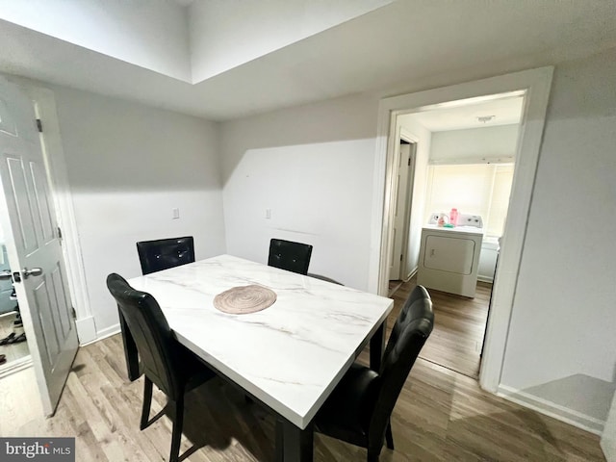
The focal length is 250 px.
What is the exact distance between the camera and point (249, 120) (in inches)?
108

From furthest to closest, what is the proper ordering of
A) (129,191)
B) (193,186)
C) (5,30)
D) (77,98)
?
(193,186) > (129,191) > (77,98) > (5,30)

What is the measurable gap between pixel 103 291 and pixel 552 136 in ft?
11.5

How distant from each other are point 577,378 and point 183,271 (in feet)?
8.62

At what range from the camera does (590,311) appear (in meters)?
1.37

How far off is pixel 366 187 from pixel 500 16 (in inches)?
48.3

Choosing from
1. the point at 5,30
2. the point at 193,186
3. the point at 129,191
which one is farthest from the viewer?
the point at 193,186

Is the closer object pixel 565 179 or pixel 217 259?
pixel 565 179

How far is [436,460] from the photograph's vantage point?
128 centimetres

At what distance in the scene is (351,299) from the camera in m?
1.43

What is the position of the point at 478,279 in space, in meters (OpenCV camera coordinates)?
(2.53, 0.72, 3.65)

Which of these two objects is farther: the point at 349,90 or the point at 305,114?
the point at 305,114

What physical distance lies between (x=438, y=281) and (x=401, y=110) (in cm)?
238

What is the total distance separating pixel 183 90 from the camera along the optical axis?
1.98 m

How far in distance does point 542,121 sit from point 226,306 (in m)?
2.01

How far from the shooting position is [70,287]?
2.06 m

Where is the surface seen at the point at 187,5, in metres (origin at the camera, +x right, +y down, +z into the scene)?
(-0.84, -1.57, 1.72)

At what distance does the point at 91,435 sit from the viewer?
4.52 ft

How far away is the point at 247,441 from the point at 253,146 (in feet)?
8.39

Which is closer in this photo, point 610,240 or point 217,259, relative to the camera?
point 610,240

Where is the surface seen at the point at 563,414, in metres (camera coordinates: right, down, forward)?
(1.56, 1.12, 1.50)

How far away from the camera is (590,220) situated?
1.32 meters

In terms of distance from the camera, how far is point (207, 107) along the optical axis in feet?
7.93
